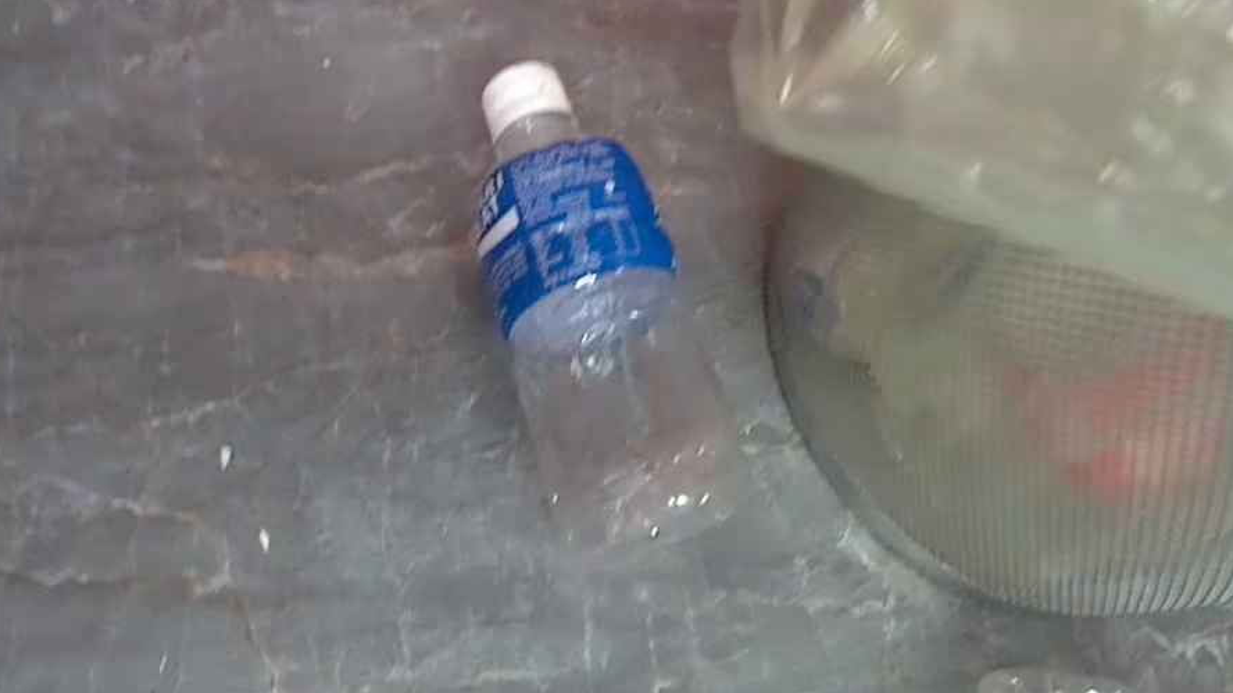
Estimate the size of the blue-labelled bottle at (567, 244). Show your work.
True size ≈ 16.5 cm
Opposite edges: (508, 66), (665, 537)
Size in the image = sqrt((665 - 508)^2 + (537 - 66)^2) = 496 px
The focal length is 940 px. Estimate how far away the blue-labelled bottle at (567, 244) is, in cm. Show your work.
Depth = focal length * true size / size in the image = 940 * 16.5 / 496 = 31.3 cm
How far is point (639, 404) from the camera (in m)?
0.34
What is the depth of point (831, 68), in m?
0.15
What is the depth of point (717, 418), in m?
0.35
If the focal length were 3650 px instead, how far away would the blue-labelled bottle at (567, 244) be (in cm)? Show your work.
Depth = focal length * true size / size in the image = 3650 * 16.5 / 496 = 121.4 cm
